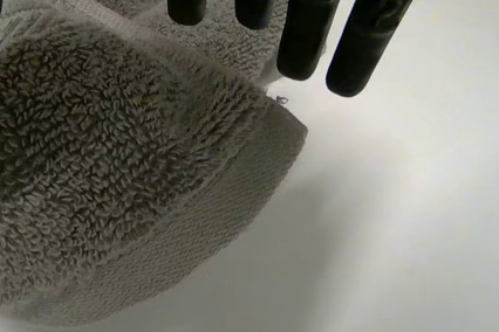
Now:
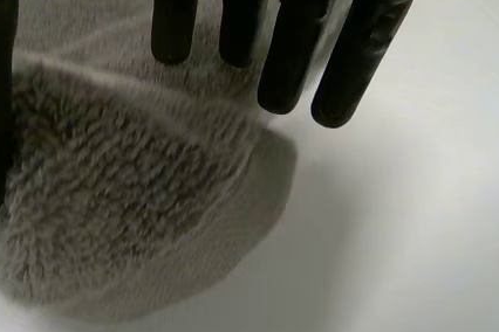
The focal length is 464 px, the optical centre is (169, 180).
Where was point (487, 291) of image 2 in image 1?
[396, 299]
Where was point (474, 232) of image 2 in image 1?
[390, 243]
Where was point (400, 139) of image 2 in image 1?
[326, 155]
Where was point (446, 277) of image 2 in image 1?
[359, 287]
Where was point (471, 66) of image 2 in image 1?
[401, 81]
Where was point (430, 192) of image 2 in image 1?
[351, 205]
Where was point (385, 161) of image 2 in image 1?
[311, 177]
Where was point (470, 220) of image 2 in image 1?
[386, 232]
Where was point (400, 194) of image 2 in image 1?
[322, 208]
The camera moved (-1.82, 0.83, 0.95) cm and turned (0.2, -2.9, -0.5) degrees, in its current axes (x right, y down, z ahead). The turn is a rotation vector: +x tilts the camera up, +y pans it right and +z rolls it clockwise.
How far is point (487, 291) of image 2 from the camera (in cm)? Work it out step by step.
Same point in image 1: (396, 299)
Lens distortion: too large to triangulate
Depth ≈ 17.0 cm
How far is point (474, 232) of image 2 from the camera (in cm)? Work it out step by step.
Same point in image 1: (390, 243)
Lens distortion: small
Without the rotation = (390, 243) rotated by (-0.2, 2.9, 0.5) degrees = (419, 248)
Parallax in x = 419 - 474 = -55 px
Pixels from centre = 419 - 169 = 250 px
Depth = (focal length × move right - pixels from centre × move ahead) / parallax = (464 × (-1.82) - 250 × 0.95) / (-55) = (-844.48 - 237.5) / (-55) = -1081.98 / (-55) = 19.7 cm
